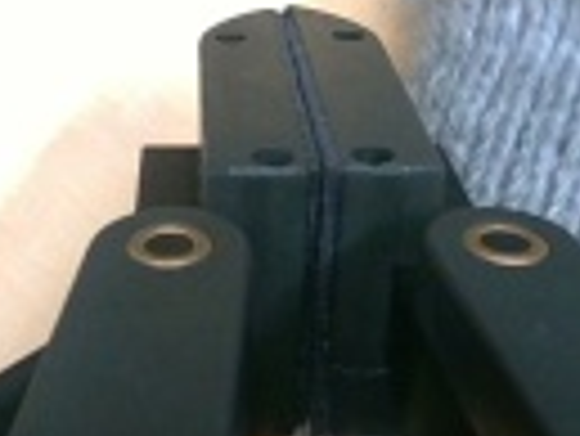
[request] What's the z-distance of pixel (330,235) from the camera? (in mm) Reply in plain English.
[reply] I'd estimate 85mm.
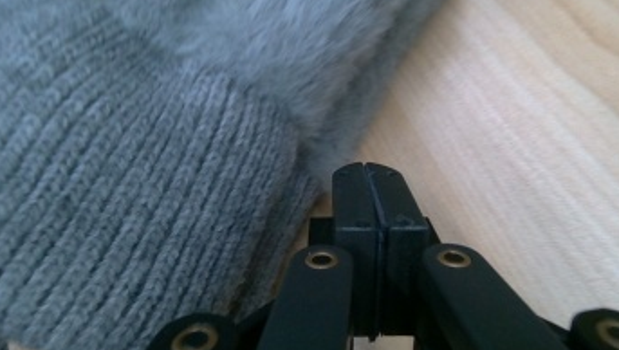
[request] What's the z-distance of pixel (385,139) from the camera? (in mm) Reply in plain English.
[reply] I'd estimate 134mm.
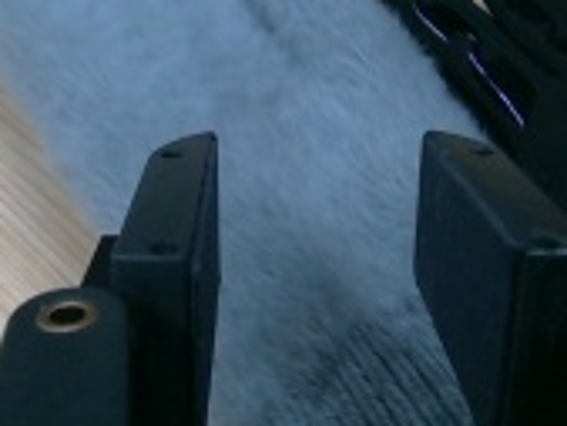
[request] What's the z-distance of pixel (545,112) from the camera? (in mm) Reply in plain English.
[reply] I'd estimate 176mm.
